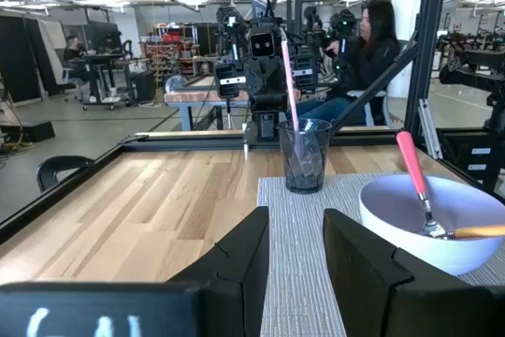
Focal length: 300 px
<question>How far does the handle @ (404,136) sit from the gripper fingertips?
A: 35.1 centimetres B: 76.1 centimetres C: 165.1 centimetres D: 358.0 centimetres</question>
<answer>A</answer>
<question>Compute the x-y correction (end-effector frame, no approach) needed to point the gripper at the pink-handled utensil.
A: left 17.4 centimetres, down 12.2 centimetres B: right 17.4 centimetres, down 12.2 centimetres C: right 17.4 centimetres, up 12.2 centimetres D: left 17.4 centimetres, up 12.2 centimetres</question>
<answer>B</answer>
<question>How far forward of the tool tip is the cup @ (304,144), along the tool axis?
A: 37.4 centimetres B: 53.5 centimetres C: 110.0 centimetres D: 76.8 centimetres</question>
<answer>A</answer>
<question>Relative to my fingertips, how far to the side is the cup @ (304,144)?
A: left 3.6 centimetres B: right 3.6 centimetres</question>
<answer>B</answer>
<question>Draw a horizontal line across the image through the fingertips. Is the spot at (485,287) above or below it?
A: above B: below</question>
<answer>B</answer>
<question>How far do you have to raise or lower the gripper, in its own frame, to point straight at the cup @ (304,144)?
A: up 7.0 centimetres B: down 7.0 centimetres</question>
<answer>B</answer>
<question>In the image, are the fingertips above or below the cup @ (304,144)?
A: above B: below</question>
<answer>B</answer>
